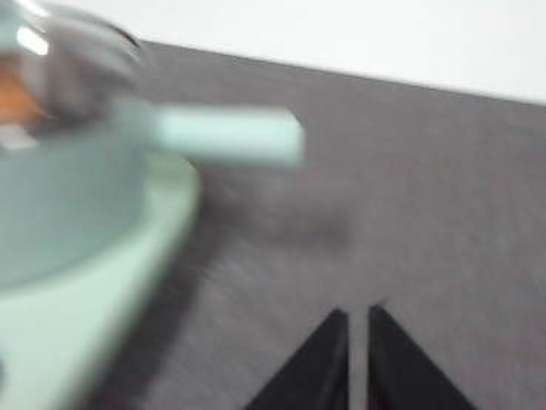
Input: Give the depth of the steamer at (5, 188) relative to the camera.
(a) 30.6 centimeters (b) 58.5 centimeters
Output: (a) 30.6 centimeters
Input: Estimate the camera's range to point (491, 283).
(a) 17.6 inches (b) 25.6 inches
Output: (a) 17.6 inches
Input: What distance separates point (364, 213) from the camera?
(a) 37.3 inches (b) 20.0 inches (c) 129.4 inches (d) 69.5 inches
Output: (b) 20.0 inches
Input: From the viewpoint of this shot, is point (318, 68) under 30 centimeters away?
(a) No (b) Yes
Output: (a) No
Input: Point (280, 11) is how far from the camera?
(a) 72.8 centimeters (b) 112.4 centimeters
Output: (a) 72.8 centimeters
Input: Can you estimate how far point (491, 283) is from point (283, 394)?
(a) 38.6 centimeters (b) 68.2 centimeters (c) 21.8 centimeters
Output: (a) 38.6 centimeters
